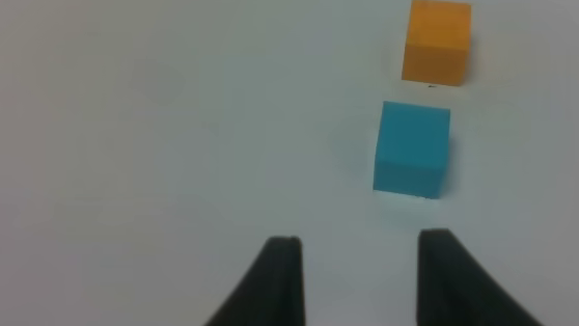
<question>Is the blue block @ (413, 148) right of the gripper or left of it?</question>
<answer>Right.</answer>
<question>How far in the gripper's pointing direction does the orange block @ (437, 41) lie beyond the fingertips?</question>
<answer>29.0 cm.</answer>
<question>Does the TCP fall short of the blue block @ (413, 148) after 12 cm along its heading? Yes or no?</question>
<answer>Yes.</answer>
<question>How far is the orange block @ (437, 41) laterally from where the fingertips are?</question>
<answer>6.6 cm to the right.</answer>
